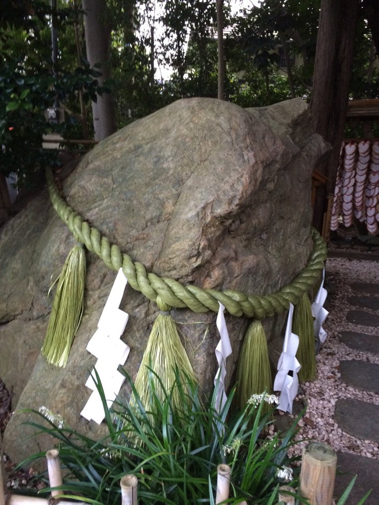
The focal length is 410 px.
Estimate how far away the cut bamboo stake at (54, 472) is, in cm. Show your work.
Endpoints: (51, 449), (57, 495)
Actual size ≈ 12.8 cm
Size in pixels = sqrt((57 - 51)^2 + (495 - 449)^2) = 46 px
Depth = focal length * actual size / size in pixels = 410 * 12.8 / 46 = 114.1 cm
